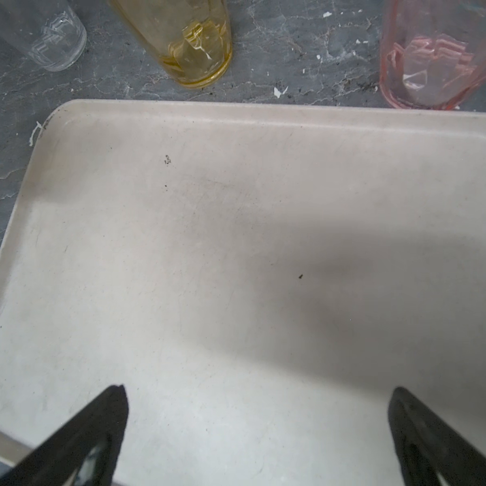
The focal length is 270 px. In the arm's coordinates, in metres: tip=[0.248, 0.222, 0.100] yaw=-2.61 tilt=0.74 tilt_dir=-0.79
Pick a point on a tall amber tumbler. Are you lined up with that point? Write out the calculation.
Tall amber tumbler: pixel (183, 29)
Where the gripper would land if lowered straight down: (284, 360)
Gap right in the picture ≈ -0.055 m
Gap up in the picture ≈ 0.204 m
Picture right, in the arm's axes = (cos(yaw), sin(yaw)) = (cos(-2.61), sin(-2.61)) = (-0.862, -0.507)
Picture up, in the arm's axes = (-sin(yaw), cos(yaw)) = (0.507, -0.862)
Move = gap right * picture right + gap up * picture up = -0.055 * (-0.862, -0.507) + 0.204 * (0.507, -0.862) = (0.151, -0.148) m
Goal = tip + move = (0.248, 0.222) + (0.151, -0.148) = (0.399, 0.074) m
Distance to move = sqrt(0.151^2 + (-0.148)^2) = 0.211 m
Lined up (within 0.02 m)? 0.211 >= 0.02, so no
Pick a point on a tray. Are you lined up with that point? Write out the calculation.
Tray: pixel (259, 262)
Where the gripper would land if lowered straight down: (284, 360)
Gap right in the picture ≈ -0.015 m
Gap up in the picture ≈ 0.061 m
Picture right, in the arm's axes = (cos(yaw), sin(yaw)) = (cos(-2.61), sin(-2.61)) = (-0.862, -0.507)
Picture up, in the arm's axes = (-sin(yaw), cos(yaw)) = (0.507, -0.862)
Move = gap right * picture right + gap up * picture up = -0.015 * (-0.862, -0.507) + 0.061 * (0.507, -0.862) = (0.044, -0.045) m
Goal = tip + move = (0.248, 0.222) + (0.044, -0.045) = (0.292, 0.177) m
Distance to move = sqrt(0.044^2 + (-0.045)^2) = 0.063 m
Lined up (within 0.02 m)? 0.063 >= 0.02, so no
